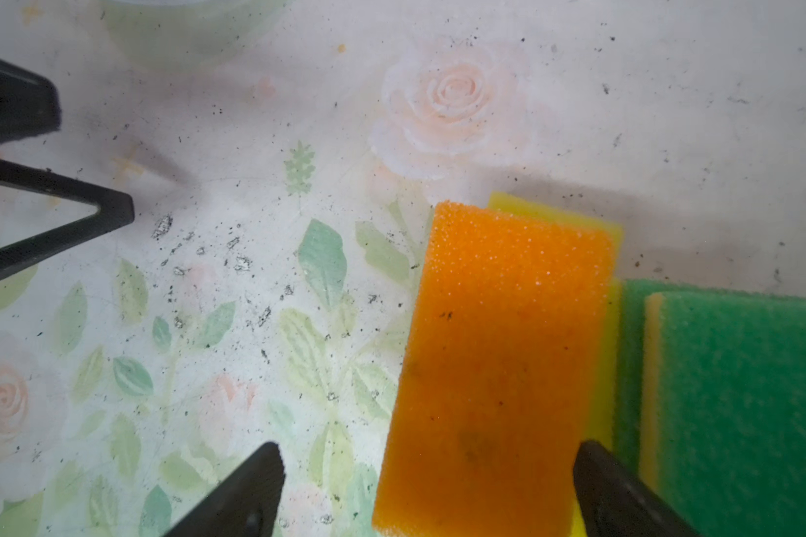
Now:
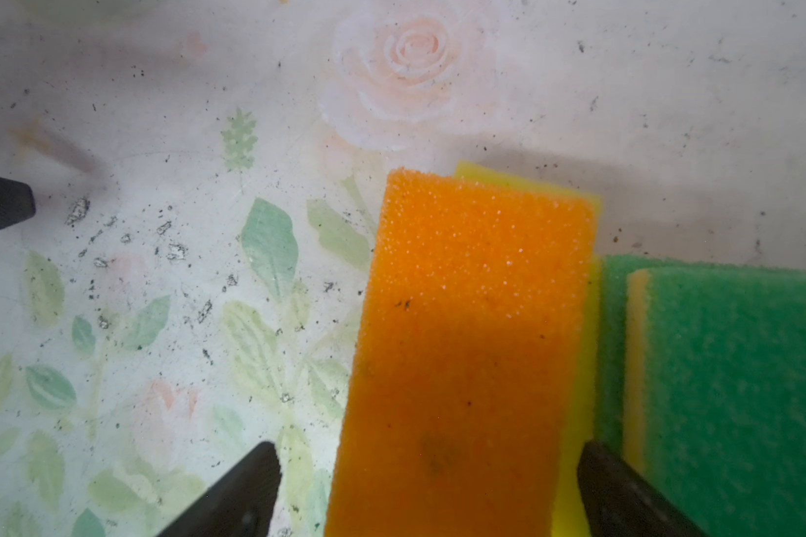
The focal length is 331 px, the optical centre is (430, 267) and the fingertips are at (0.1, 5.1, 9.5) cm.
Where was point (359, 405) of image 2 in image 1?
[407, 400]
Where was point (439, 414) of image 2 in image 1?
[475, 411]
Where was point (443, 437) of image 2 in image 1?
[478, 431]
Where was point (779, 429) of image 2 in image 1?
[783, 440]
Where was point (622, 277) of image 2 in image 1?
[640, 298]
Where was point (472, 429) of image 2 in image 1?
[503, 426]
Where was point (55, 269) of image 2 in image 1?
[142, 275]
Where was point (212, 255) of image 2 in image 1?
[272, 267]
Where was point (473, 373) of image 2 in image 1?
[505, 377]
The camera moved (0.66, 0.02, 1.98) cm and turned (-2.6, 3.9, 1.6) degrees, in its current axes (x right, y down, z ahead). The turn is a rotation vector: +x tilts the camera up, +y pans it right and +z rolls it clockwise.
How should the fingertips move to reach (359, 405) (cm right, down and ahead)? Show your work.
In image 1: (407, 400)
Lens distortion: small
With the camera's turn undone = (407, 400) rotated by (2.6, -3.9, -1.6) degrees = (388, 385)
Shift in x = 388 - 359 = 29 px
Pixels from centre = 388 - 430 = -42 px
Depth = (focal length * move right - pixels from centre * move ahead) / shift = (331 * 0.66 - (-42) * 1.98) / 29 = (218.46 - (-83.16)) / 29 = 301.62 / 29 = 10.4 cm
Right of the camera ~ -2.2 cm
Down from the camera ~ 4.0 cm
Offset = (right, down, depth) - fingertips = (-2.2, 4.0, 10.4) - (0.1, 5.1, 9.5) = (-2.3, -1.1, 0.9) cm
Between the fingers? maybe
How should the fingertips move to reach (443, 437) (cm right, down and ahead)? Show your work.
In image 1: (478, 431)
Lens distortion: small
With the camera's turn undone = (478, 431) rotated by (2.6, -3.9, -1.6) degrees = (459, 410)
Shift in y = 410 - 437 = -27 px
Pixels from centre = 410 - 267 = 143 px
Depth = (focal length * move down - pixels from centre * move ahead) / shift = (331 * 0.02 - 143 * 1.98) / (-27) = (6.62 - 283.14) / (-27) = -276.52 / (-27) = 10.2 cm
Right of the camera ~ 0.4 cm
Down from the camera ~ 4.9 cm
Offset = (right, down, depth) - fingertips = (0.4, 4.9, 10.2) - (0.1, 5.1, 9.5) = (0.3, -0.2, 0.7) cm
Between the fingers? maybe
